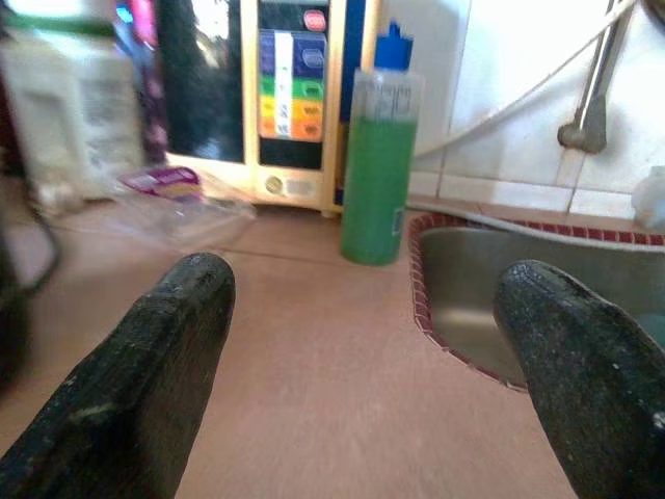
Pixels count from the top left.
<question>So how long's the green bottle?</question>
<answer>roughly 7.8 inches</answer>
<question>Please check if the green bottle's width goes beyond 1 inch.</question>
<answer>yes</answer>
